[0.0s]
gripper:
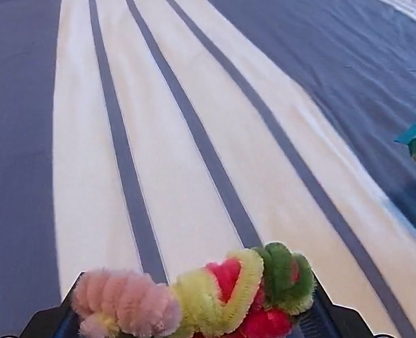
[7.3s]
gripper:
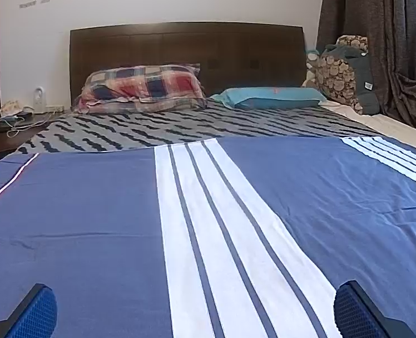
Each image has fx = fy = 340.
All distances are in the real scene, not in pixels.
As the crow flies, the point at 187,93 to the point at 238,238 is 128cm.
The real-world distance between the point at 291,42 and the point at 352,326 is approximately 225cm.
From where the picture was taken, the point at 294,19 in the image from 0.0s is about 41cm away.
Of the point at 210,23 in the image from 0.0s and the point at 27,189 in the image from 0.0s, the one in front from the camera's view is the point at 27,189 in the image from 0.0s.
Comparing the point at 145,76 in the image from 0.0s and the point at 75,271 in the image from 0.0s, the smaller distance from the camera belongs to the point at 75,271 in the image from 0.0s.
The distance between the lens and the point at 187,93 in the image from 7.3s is 170cm.
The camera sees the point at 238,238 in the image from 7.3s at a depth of 53cm.
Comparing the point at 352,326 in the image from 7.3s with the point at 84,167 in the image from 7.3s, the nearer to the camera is the point at 352,326 in the image from 7.3s.
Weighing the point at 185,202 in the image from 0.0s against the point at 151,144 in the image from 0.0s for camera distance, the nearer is the point at 185,202 in the image from 0.0s.
